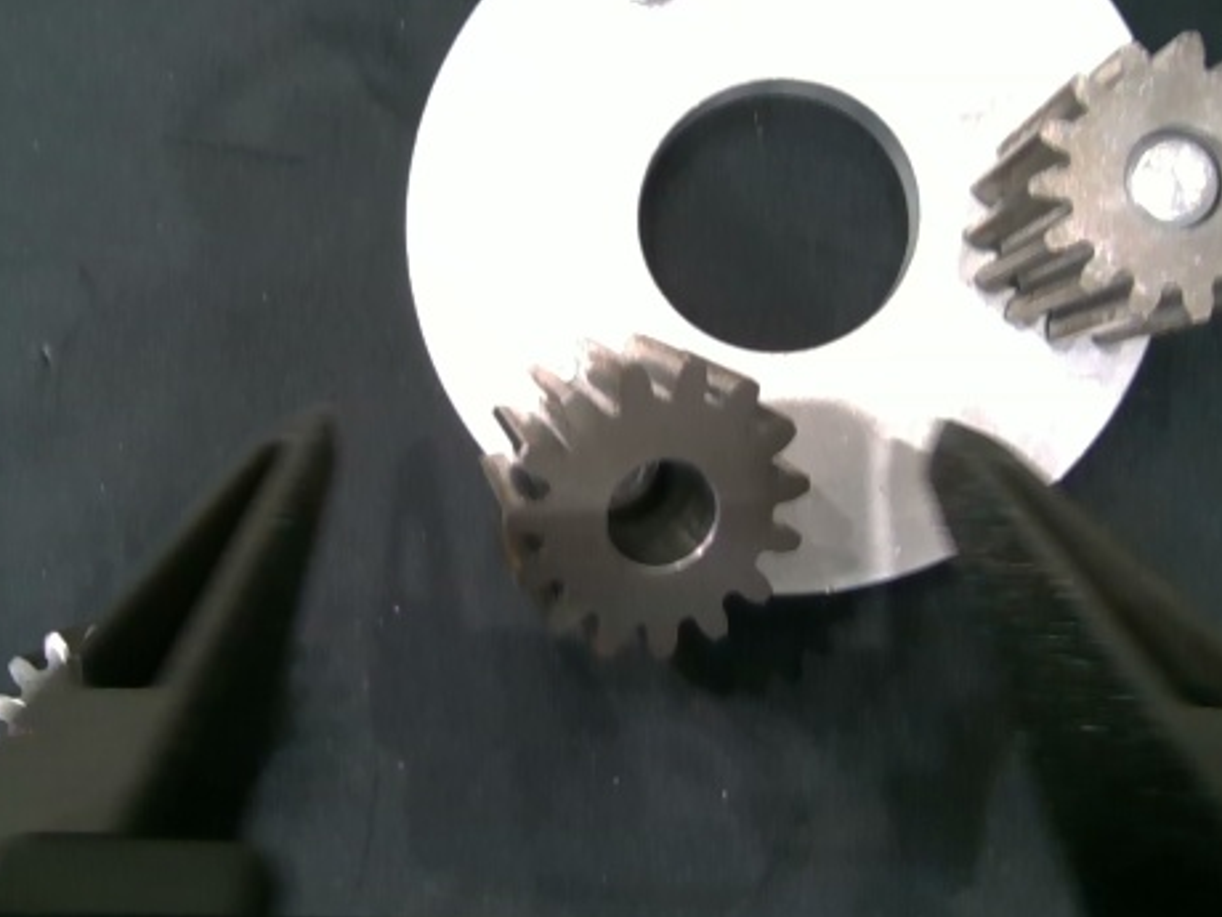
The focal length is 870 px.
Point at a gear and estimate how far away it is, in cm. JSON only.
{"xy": [1140, 190], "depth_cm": 12.9}
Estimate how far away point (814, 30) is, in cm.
15.8
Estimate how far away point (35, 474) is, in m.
0.176
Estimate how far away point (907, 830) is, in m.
0.165
